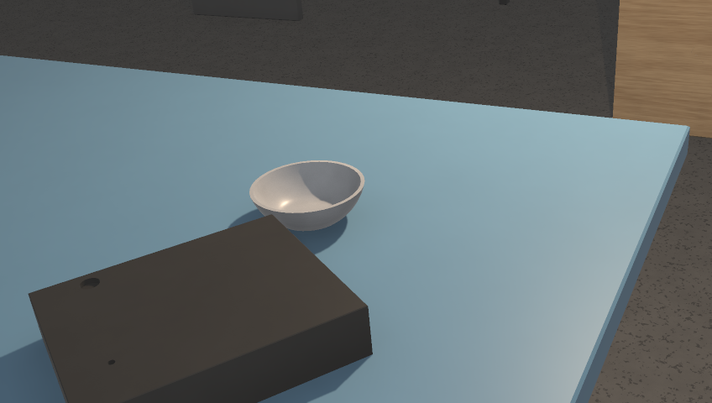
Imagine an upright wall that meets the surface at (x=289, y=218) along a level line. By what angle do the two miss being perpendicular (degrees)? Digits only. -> 66
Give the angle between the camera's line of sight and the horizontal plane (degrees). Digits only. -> 28
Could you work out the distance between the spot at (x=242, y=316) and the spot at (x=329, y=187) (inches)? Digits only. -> 8.4
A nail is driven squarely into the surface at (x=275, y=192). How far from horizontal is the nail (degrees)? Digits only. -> 36
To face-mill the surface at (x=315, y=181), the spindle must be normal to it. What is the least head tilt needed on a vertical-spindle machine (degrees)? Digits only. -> 54
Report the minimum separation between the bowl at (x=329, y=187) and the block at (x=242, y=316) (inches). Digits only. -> 0.5
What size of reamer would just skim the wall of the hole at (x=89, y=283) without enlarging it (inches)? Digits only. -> 0.5
